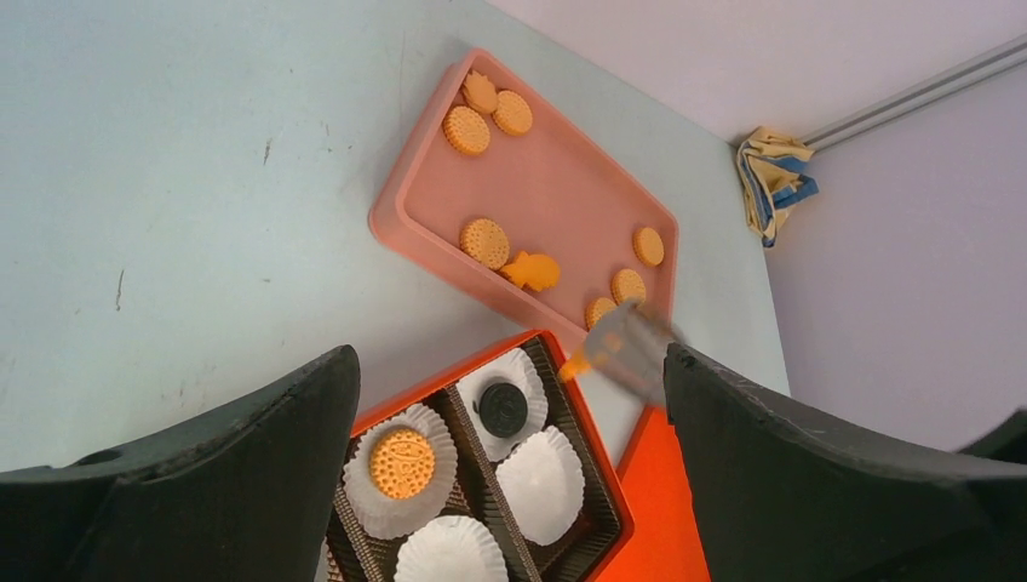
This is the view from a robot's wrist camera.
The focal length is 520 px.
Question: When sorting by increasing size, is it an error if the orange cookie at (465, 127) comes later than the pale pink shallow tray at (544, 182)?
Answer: yes

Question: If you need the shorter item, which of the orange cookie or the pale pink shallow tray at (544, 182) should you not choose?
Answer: the pale pink shallow tray

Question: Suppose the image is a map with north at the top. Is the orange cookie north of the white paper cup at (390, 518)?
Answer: yes

